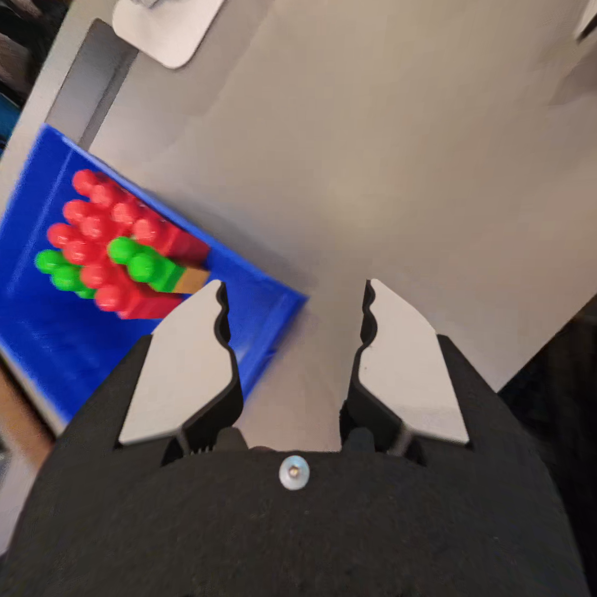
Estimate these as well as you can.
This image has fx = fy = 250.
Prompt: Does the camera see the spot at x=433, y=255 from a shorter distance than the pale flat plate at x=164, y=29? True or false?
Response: true

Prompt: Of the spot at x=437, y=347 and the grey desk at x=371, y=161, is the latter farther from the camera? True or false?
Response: true

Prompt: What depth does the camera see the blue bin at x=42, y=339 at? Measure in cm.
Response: around 27.2 centimeters

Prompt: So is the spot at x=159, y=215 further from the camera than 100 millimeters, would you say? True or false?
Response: true

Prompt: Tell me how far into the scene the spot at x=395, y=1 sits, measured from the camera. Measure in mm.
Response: around 244 millimeters

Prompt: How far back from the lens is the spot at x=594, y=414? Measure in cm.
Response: around 23.9 centimeters

